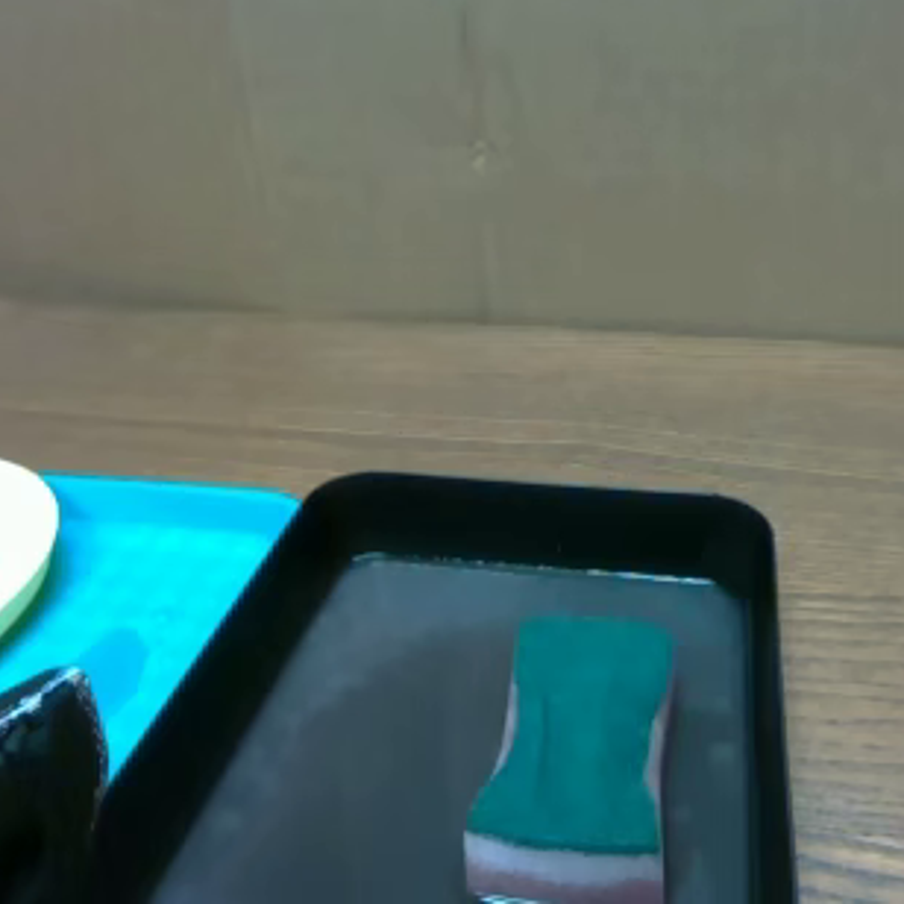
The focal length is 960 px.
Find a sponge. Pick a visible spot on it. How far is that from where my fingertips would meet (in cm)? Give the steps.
Where the fingertips would meet: at (550, 721), depth ~ 9.5 cm
Sponge: at (565, 835), depth ~ 25.7 cm
Forward = object depth - fingertip depth = 25.7 - 9.5 = 16.2 cm
Right of the fingertips ~ 0.4 cm
Down from the fingertips ~ 9.1 cm
Total distance = sqrt(forward**2 + right**2 + down**2) = sqrt(16.2**2 + 0.4**2 + 9.1**2) = 18.6 cm
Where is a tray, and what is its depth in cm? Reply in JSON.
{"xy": [289, 796], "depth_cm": 30.2}
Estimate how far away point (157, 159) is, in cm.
64.8
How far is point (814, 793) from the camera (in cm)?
30.2
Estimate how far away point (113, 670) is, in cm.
35.4
